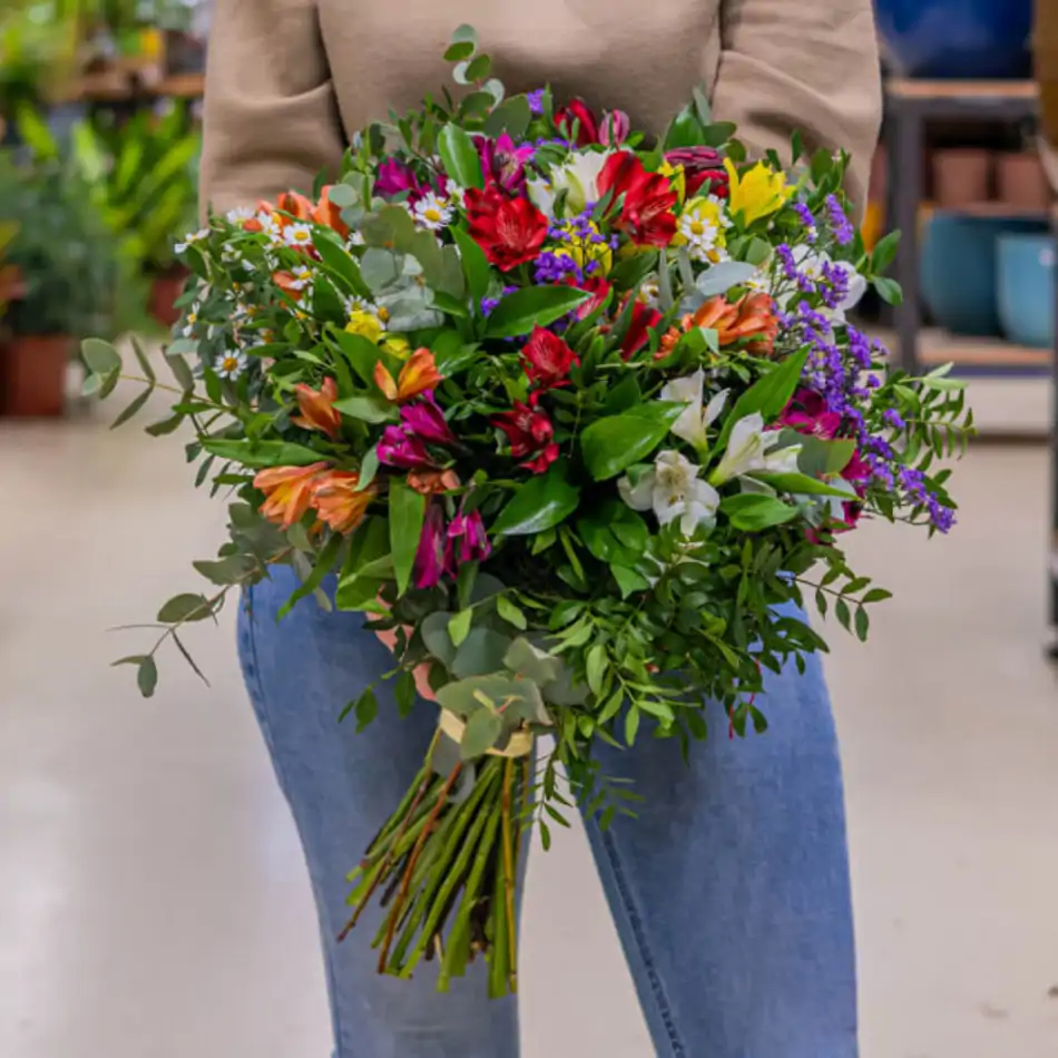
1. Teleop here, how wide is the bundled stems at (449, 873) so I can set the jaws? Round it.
~10 cm
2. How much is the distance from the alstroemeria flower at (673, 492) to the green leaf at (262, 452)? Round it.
~25 cm
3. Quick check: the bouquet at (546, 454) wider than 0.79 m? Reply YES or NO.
NO
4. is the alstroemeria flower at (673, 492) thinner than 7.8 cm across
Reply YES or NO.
YES
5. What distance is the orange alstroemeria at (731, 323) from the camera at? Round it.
~165 cm
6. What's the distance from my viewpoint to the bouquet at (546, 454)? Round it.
~160 cm
